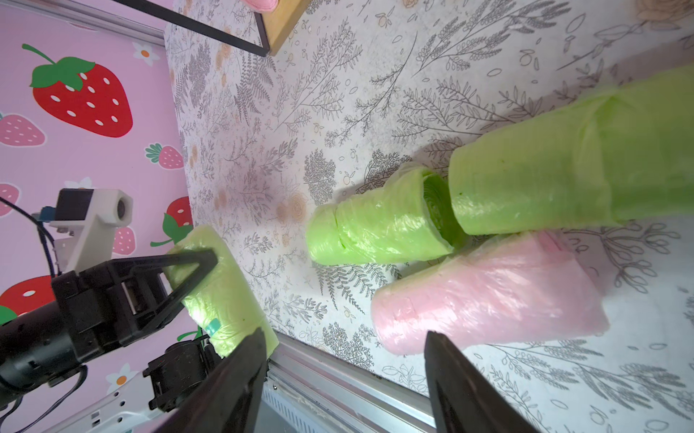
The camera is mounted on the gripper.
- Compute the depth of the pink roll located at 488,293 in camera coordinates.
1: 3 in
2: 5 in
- 2
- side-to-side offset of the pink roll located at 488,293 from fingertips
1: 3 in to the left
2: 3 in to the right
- 2
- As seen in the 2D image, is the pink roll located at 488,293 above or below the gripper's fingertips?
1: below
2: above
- 2
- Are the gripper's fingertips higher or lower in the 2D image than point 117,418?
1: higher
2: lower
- 1
